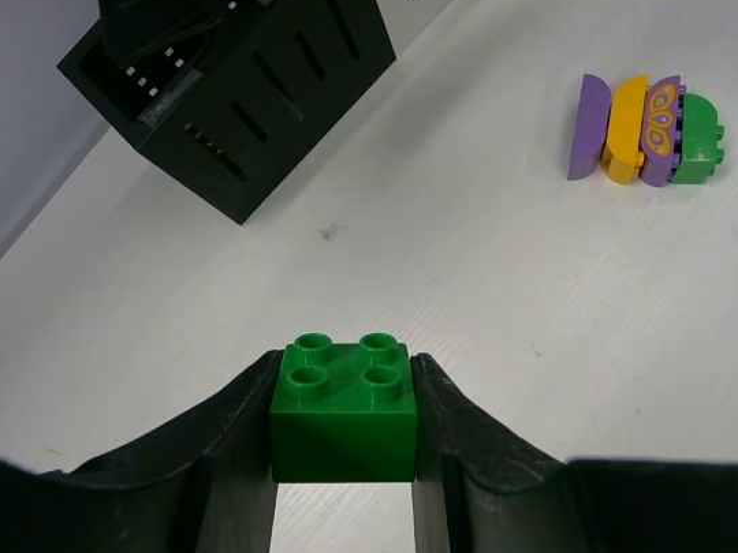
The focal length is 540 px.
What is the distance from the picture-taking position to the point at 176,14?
10.52 inches

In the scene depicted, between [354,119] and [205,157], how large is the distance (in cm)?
13.3

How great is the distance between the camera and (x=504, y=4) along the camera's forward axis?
1.410 feet

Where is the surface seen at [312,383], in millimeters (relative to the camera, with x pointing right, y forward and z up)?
(-12, 116, -23)

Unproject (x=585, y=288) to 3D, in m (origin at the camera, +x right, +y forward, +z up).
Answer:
(0.143, 0.353, -0.008)

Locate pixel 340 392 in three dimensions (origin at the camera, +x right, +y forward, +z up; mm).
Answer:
(-6, 115, -25)

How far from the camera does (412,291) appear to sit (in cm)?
38.6

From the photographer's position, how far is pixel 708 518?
3.1 cm

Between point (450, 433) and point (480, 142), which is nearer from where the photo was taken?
point (450, 433)

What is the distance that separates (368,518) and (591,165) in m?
0.28

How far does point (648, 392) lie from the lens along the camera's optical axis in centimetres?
32.5

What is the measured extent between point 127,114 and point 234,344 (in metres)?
0.18

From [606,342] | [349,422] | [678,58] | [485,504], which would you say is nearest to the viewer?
[485,504]

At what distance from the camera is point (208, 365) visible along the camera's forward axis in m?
0.42

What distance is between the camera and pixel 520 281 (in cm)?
36.7

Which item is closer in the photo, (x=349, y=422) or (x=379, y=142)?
(x=349, y=422)

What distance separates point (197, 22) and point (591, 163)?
0.832 feet

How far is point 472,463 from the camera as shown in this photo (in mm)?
74

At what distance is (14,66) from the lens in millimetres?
459

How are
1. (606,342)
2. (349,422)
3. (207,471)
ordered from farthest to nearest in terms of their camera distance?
(606,342), (349,422), (207,471)

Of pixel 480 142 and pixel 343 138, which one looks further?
pixel 343 138

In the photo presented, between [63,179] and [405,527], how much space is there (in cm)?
46.3

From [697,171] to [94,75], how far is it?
40.0 cm
